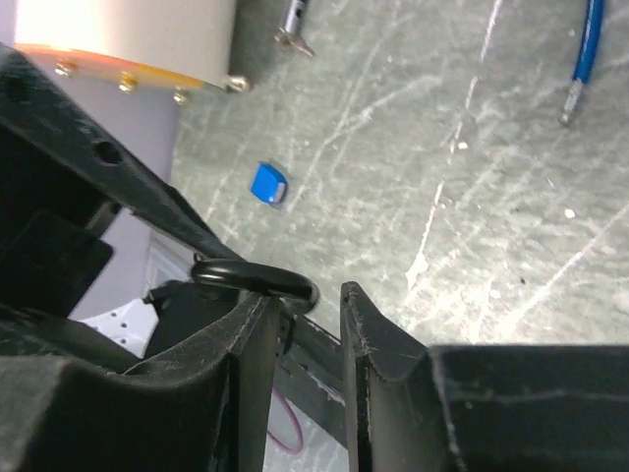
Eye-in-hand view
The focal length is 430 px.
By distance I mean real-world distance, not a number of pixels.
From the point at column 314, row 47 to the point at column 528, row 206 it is 0.320 m.
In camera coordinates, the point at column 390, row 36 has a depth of 0.447 m.
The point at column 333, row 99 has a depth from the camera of 0.505 m.
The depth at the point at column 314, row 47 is 0.521 m.
